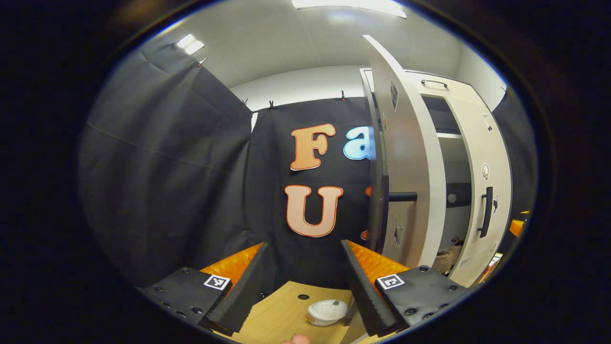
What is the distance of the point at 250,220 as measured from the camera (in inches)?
35.64

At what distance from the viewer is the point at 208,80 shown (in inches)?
25.14

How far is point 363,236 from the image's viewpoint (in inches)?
30.09

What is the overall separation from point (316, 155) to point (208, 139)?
0.67 meters

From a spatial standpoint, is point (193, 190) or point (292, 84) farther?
point (292, 84)

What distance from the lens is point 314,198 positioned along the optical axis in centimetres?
90.8

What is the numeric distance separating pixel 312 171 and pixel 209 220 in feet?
2.28

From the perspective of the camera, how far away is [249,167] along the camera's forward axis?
1008 millimetres

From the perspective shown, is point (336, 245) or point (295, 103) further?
point (295, 103)

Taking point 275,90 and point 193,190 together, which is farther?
point 275,90

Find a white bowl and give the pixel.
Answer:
(327, 311)

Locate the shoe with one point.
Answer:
(446, 258)

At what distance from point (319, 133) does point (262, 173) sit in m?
0.50

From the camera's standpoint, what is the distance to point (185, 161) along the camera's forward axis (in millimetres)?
558

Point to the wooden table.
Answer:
(281, 310)

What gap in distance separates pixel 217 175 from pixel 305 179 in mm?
535

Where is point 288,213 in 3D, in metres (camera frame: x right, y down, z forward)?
(-0.107, 0.286, 0.951)

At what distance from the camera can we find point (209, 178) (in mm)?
701

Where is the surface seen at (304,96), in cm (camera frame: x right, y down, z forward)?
(0.0, -79.1, 121.6)

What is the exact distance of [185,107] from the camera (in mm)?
523
